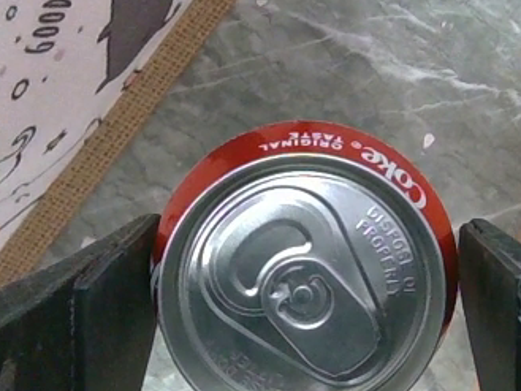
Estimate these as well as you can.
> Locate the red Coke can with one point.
(306, 277)
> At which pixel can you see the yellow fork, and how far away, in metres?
Not in view.
